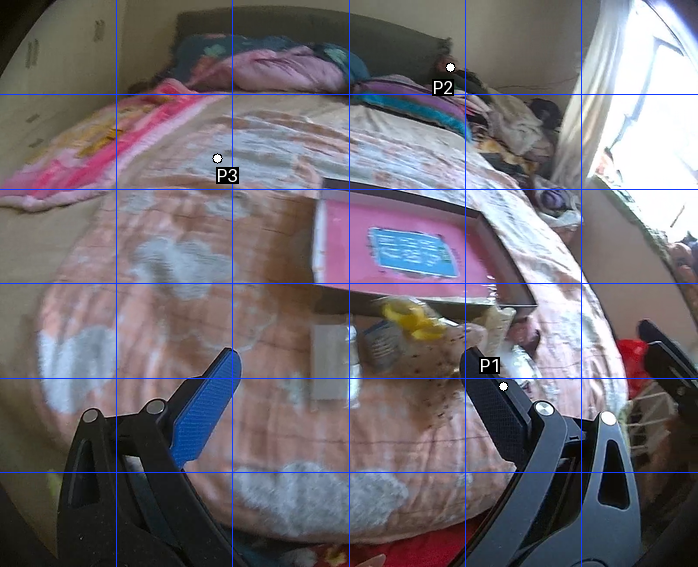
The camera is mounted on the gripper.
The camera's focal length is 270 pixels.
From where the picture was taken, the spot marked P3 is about 45.4 cm away.
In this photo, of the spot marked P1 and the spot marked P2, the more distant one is the spot marked P2.
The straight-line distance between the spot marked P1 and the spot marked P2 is 221.1 cm.
